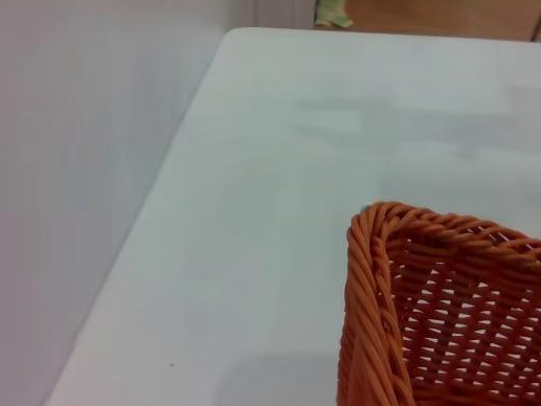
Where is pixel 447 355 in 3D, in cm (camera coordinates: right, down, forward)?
(9.0, 7.8, 33.3)

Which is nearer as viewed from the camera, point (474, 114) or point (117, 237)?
point (117, 237)

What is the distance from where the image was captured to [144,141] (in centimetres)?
49.0

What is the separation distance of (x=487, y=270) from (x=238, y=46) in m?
0.492

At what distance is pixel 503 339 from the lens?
12.73 inches

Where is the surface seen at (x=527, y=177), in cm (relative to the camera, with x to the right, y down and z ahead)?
(21.0, -2.1, 53.5)

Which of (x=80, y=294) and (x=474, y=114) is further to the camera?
(x=474, y=114)

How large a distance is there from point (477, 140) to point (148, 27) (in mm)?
303

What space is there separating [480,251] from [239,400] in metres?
0.157

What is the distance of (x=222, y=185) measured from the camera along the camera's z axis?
0.519 m

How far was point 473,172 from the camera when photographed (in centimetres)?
53.9

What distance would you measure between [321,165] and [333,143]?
0.120 feet

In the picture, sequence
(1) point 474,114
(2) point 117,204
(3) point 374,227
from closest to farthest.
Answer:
(3) point 374,227, (2) point 117,204, (1) point 474,114

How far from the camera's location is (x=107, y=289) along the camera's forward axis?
42.5cm

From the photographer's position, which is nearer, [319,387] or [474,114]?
[319,387]

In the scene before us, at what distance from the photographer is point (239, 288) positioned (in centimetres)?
42.8

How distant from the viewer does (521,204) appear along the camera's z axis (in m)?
0.507

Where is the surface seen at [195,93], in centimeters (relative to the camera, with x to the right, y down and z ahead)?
(-7.5, -10.9, 63.1)

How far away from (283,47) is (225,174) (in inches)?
9.99

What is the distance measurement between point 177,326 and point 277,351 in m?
0.065

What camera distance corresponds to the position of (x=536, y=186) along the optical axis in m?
0.525

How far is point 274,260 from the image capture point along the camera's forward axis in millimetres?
450

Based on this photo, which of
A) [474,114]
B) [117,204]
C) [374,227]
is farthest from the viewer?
[474,114]
